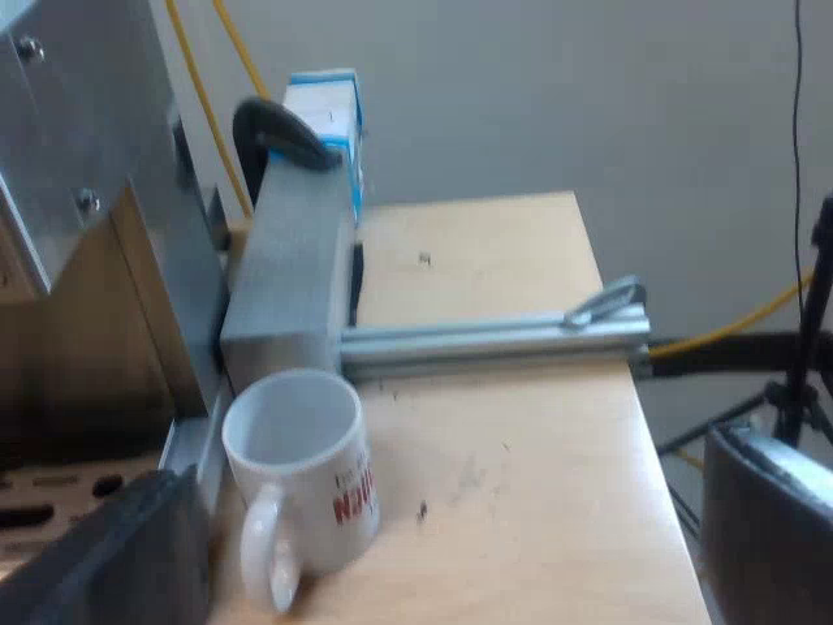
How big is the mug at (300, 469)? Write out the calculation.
True size ≈ 12.4 cm
Endpoints: (286, 372), (315, 573)
Size in pixels = √((315 − 286)² + (573 − 372)²) = 203 px
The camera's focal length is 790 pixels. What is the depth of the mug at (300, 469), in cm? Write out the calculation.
Depth = focal length × true size ÷ size in pixels = 790 × 12.4 ÷ 203 = 48.3 cm
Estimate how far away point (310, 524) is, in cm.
46.3
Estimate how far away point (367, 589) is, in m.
0.482
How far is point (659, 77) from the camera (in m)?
1.305
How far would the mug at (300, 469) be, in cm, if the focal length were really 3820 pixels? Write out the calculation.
Depth = focal length × true size ÷ size in pixels = 3820 × 12.4 ÷ 203 = 233.3 cm
